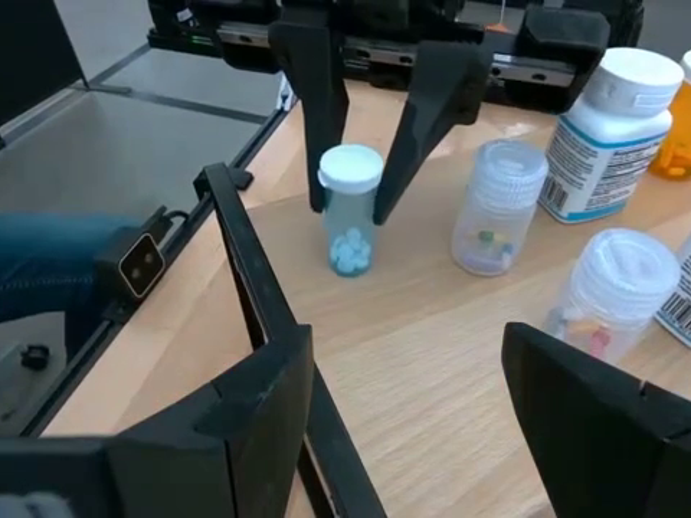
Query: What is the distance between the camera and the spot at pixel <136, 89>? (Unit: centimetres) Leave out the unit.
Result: 230.6
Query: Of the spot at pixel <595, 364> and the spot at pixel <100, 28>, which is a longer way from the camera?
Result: spot at pixel <100, 28>
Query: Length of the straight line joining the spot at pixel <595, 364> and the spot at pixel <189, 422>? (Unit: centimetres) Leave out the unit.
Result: 6.7
